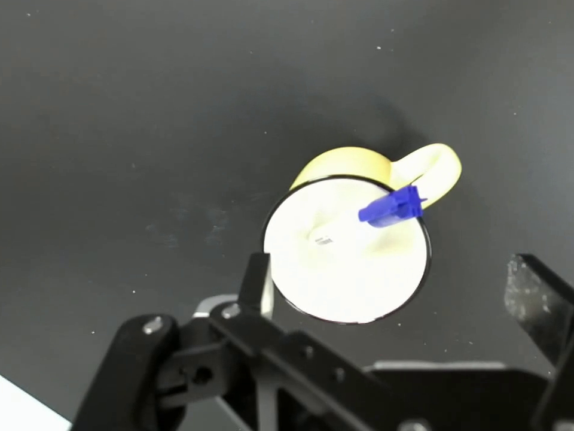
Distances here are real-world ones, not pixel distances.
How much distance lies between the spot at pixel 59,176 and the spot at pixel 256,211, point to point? Roughly 16.4 centimetres
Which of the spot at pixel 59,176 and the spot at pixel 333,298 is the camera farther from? The spot at pixel 59,176
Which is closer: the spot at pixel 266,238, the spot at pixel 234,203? The spot at pixel 266,238
